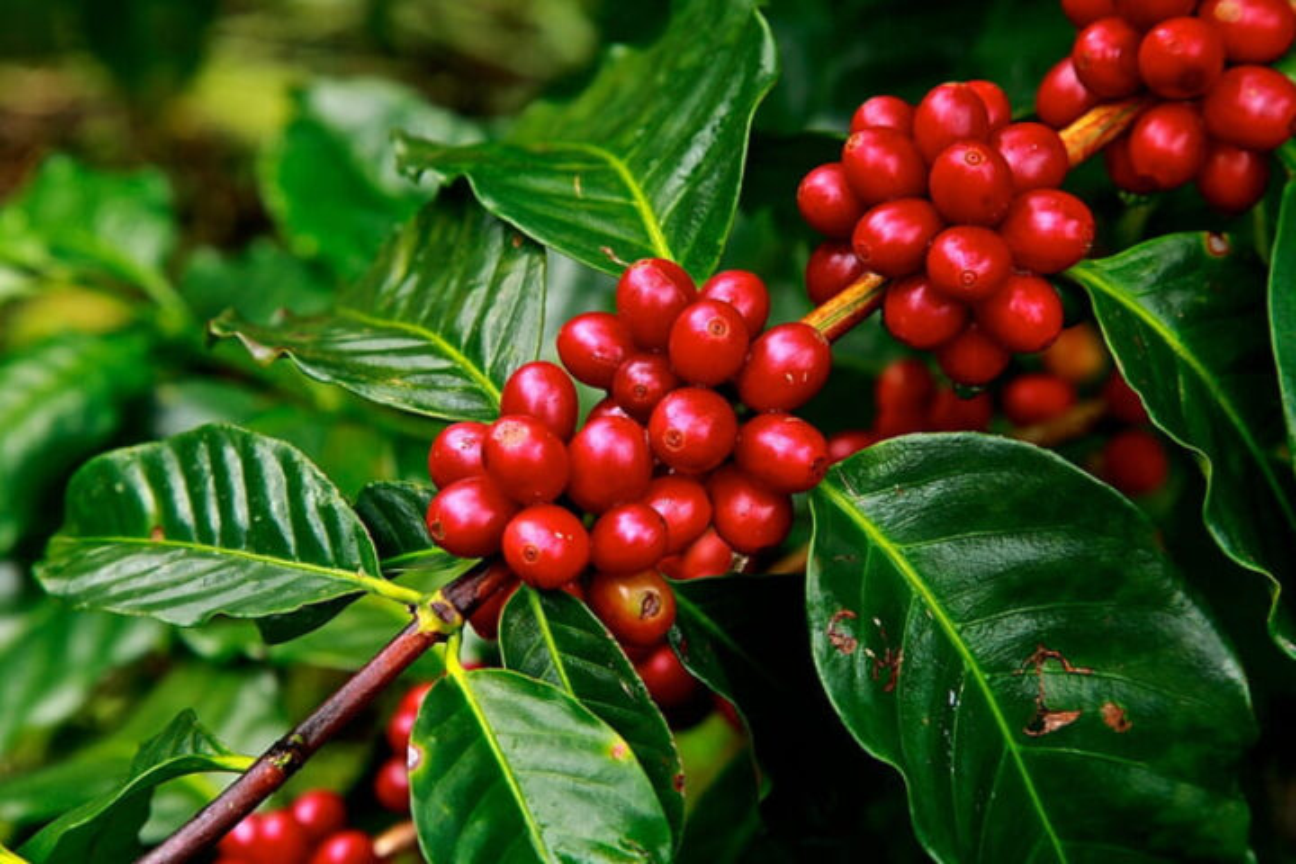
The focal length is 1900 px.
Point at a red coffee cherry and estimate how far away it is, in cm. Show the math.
Position in the image: (785, 368)
Opposite edges: (744, 402), (821, 335)
Size in the image = sqrt((821 - 744)^2 + (402 - 335)^2) = 102 px
Actual size: about 1.5 cm
Distance = focal length * actual size / size in the image = 1900 * 1.5 / 102 = 27.9 cm
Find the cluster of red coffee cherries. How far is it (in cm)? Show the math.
Position in the image: (639, 450)
Opposite edges: (474, 616), (812, 328)
Size in the image = sqrt((812 - 474)^2 + (616 - 328)^2) = 444 px
Actual size: about 6.5 cm
Distance = focal length * actual size / size in the image = 1900 * 6.5 / 444 = 27.8 cm
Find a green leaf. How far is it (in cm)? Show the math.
Position in the image: (207, 533)
Opposite edges: (63, 530), (369, 540)
Size in the image = sqrt((369 - 63)^2 + (540 - 530)^2) = 306 px
Actual size: about 4.7 cm
Distance = focal length * actual size / size in the image = 1900 * 4.7 / 306 = 29.2 cm
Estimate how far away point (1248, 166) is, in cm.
30.9
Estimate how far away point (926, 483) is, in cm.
28.3
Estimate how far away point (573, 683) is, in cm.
27.3
